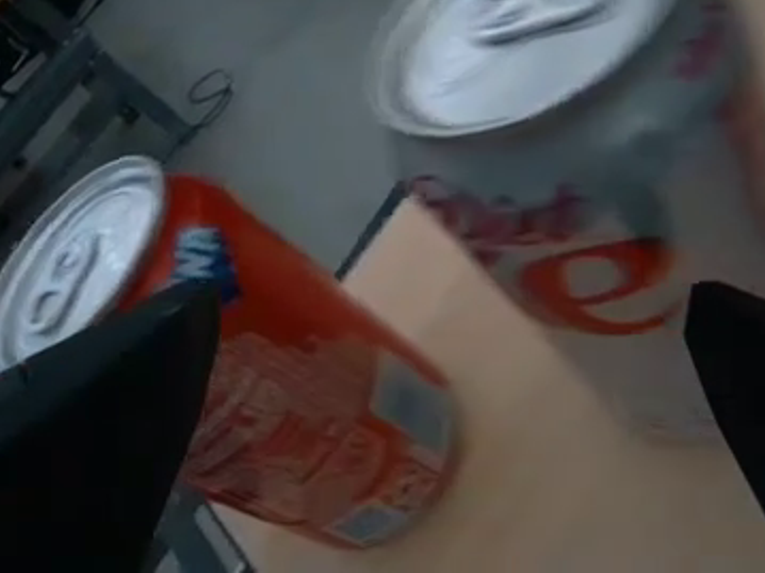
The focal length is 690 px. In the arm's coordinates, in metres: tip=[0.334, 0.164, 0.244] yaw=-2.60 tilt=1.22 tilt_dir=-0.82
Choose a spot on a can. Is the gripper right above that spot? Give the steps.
Can: pixel (322, 448)
Going straight down, the gripper lands at: (644, 526)
Error right in the image ≈ -0.058 m
Error up in the image ≈ 0.012 m
Image right, in the arm's axes = (cos(yaw), sin(yaw)) = (cos(-2.60), sin(-2.60)) = (-0.857, -0.516)
Image up, in the arm's axes = (-sin(yaw), cos(yaw)) = (0.516, -0.857)
Move = error right · image right + error up · image up = -0.058 · (-0.857, -0.516) + 0.012 · (0.516, -0.857) = (0.056, 0.020) m
Goal = tip + move = (0.334, 0.164) + (0.056, 0.020) = (0.390, 0.184) m
Distance to move = √(0.056² + 0.020²) = 0.059 m
Lined up (within 0.02 m)? 0.059 ≥ 0.02, so no
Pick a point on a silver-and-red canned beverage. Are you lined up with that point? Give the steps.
Silver-and-red canned beverage: pixel (559, 73)
Going straight down, the gripper lands at: (644, 526)
Error right in the image ≈ 0.029 m, ignoring height (the point only appears left of the landing spot because of the viewpoint)
Error up in the image ≈ 0.017 m
Image right, in the arm's axes = (cos(yaw), sin(yaw)) = (cos(-2.60), sin(-2.60)) = (-0.857, -0.516)
Image up, in the arm's axes = (-sin(yaw), cos(yaw)) = (0.516, -0.857)
Move = error right · image right + error up · image up = 0.029 · (-0.857, -0.516) + 0.017 · (0.516, -0.857) = (-0.016, -0.030) m
Goal = tip + move = (0.334, 0.164) + (-0.016, -0.030) = (0.318, 0.134) m
Distance to move = √((-0.016)² + (-0.030)²) = 0.034 m
Lined up (within 0.02 m)? 0.034 ≥ 0.02, so no
